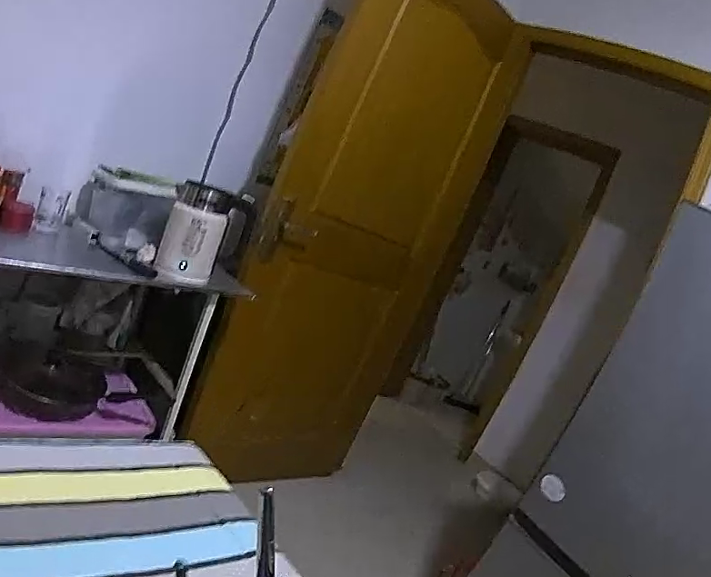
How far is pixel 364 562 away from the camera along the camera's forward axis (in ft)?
5.694

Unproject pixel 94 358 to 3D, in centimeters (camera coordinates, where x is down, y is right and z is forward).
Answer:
(17.5, -74.4, 147.0)

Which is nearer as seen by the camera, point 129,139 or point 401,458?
point 129,139

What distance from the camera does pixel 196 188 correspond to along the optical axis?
1.303 metres

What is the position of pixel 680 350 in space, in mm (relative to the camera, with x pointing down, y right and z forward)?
(73, 645, 972)

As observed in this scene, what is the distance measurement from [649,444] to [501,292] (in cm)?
317.2

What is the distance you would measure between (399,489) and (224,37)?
77.11 inches

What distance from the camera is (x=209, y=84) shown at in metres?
1.639

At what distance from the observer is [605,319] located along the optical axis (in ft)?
8.903

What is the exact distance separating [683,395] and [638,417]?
0.106m

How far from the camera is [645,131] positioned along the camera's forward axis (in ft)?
8.859

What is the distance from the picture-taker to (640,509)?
940 millimetres

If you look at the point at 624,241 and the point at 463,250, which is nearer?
the point at 624,241

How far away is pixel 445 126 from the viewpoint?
1.844 meters

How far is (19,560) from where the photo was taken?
35.6 centimetres

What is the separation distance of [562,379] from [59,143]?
2535 millimetres
